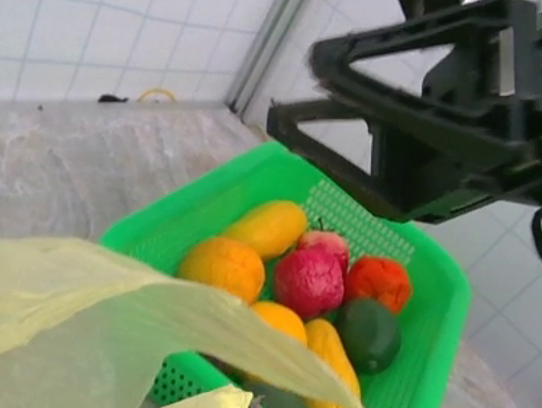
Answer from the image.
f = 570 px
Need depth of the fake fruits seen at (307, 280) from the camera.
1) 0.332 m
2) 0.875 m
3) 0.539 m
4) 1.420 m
3)
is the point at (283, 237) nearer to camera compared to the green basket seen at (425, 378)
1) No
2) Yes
1)
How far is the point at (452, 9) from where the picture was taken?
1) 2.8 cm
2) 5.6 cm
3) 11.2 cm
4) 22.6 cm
4)
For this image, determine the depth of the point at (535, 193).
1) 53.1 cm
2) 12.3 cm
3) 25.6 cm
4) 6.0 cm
3)
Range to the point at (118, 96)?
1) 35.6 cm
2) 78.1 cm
2)
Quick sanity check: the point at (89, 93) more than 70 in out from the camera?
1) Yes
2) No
2)
